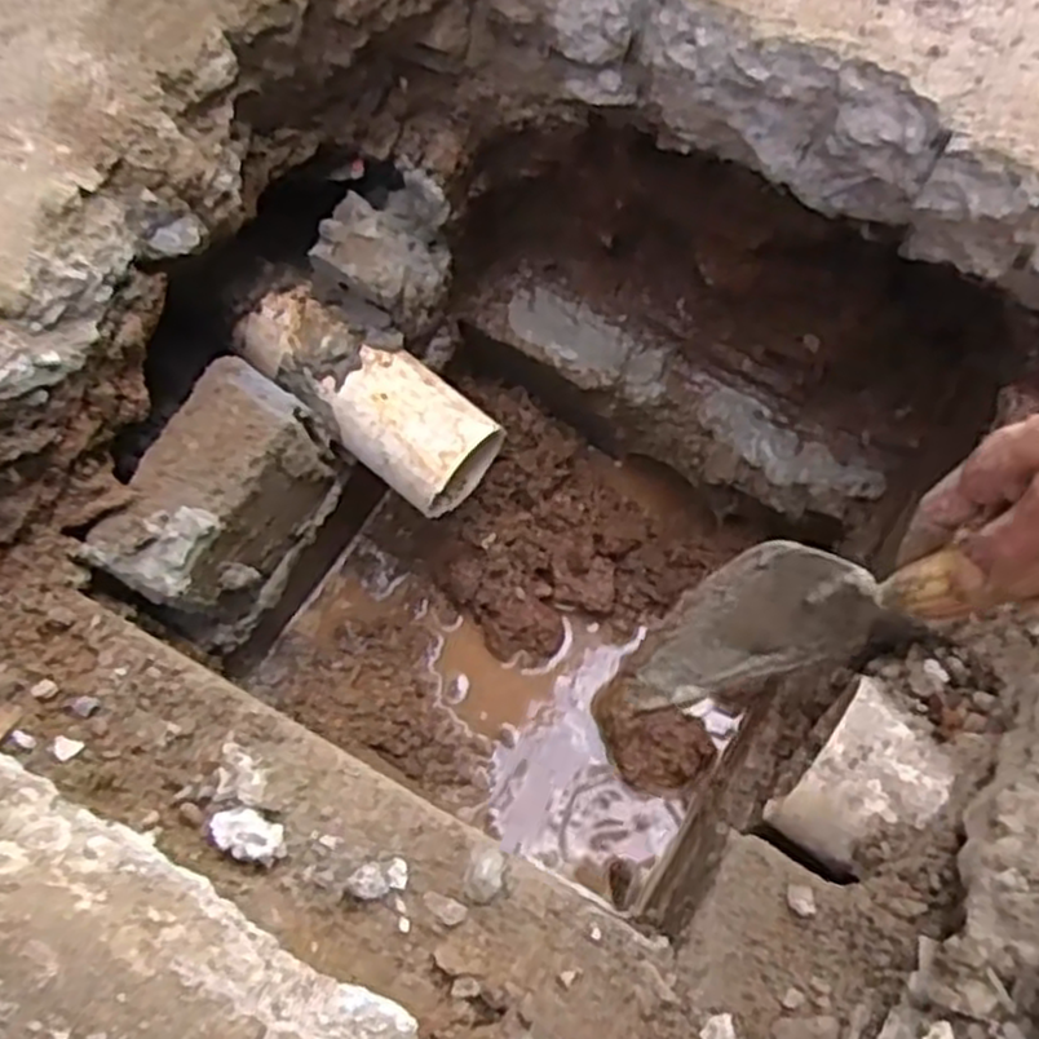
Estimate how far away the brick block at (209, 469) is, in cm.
69.9
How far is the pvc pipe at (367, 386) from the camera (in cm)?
75.5
